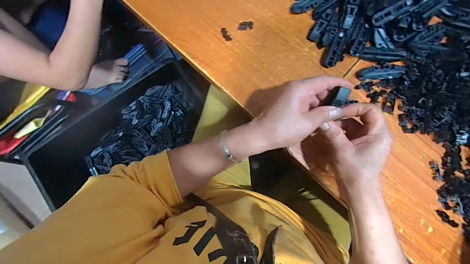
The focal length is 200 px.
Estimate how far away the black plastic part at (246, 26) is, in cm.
38.9
